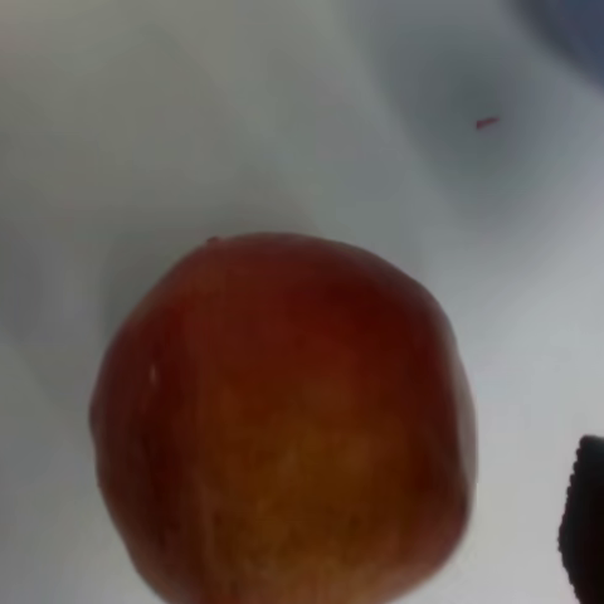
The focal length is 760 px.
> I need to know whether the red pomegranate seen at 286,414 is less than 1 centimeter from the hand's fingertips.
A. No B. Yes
A.
